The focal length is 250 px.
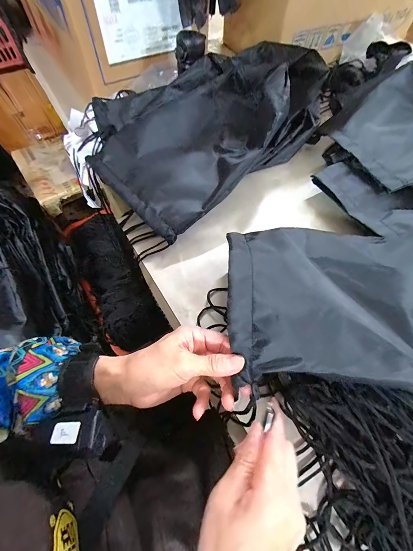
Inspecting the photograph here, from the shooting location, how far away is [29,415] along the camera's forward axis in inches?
9.31

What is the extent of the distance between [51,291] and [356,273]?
82.3cm

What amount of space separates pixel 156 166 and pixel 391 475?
55.4 cm

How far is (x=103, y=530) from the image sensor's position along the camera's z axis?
31.9 centimetres

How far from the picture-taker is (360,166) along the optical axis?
1.592 ft

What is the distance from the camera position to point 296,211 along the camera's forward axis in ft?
1.621

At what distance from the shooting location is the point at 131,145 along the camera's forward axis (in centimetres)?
50.9

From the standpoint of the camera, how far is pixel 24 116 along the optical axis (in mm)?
994

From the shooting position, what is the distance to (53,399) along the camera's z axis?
0.801 feet

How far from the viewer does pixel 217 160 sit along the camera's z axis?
1.660 ft

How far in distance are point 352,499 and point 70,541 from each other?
0.928 feet

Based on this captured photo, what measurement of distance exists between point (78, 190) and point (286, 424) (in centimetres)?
90.5

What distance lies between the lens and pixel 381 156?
48.0 cm

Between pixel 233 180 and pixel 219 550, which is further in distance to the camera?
pixel 233 180

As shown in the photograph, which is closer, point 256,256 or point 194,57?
point 256,256

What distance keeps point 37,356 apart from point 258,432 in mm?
226

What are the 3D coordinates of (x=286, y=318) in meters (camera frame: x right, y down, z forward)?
(0.079, 0.042, 0.245)

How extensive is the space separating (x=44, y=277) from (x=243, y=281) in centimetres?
77.1

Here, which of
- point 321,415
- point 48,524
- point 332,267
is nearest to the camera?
point 48,524

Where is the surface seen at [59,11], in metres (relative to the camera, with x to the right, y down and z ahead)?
(-0.332, -0.597, 0.570)

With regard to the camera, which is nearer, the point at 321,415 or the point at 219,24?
the point at 321,415

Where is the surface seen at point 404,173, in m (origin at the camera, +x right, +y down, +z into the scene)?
(0.362, -0.186, 0.459)

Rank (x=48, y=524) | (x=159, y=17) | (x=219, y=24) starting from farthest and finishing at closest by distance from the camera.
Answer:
(x=219, y=24) → (x=159, y=17) → (x=48, y=524)
